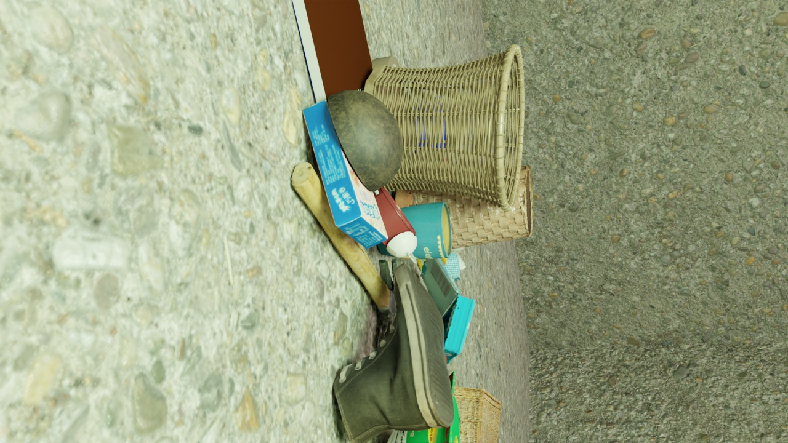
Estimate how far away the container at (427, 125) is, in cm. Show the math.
Opposite edges: (427, 99), (432, 149)
True span ~ 9.9 cm
Span in the image = sqrt((432 - 427)**2 + (149 - 99)**2) = 50 px
Focal length ~ 560 px
Depth = focal length * true span / span in the image = 560 * 9.9 / 50 = 110.9 cm
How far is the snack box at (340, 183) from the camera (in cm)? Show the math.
Opposite edges: (319, 102), (367, 248)
True span ~ 17.5 cm
Span in the image = sqrt((367 - 319)**2 + (248 - 102)**2) = 154 px
Depth = focal length * true span / span in the image = 560 * 17.5 / 154 = 63.6 cm
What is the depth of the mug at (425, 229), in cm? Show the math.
Opposite edges: (377, 245), (451, 245)
True span ~ 11.3 cm
Span in the image = 451 - 377 = 74 px
Depth = focal length * true span / span in the image = 560 * 11.3 / 74 = 85.5 cm
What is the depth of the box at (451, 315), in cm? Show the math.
Opposite edges: (428, 259), (457, 356)
True span ~ 17.6 cm
Span in the image = sqrt((457 - 428)**2 + (356 - 259)**2) = 101 px
Depth = focal length * true span / span in the image = 560 * 17.6 / 101 = 97.6 cm
